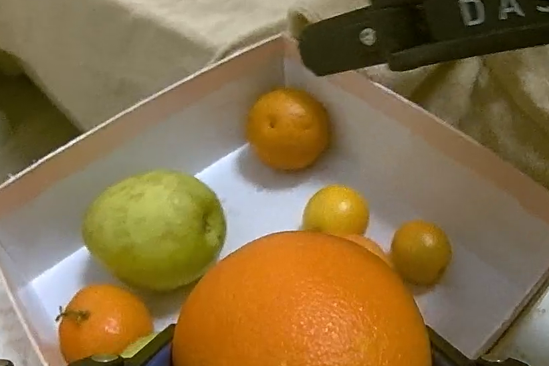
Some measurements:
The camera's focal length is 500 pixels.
If the large orange located at [301, 350] were nudged slightly to the left from the camera's view, would the large orange located at [301, 350] and the green pear end up closer together or further apart?
closer together
If I put my fingers on the right side of the green pear, from the camera's view, are they between the green pear and the large orange located at [301, 350]?
yes
Sorting items by how far they are from the camera, closest first, does the large orange located at [301, 350] come after the green pear?
no
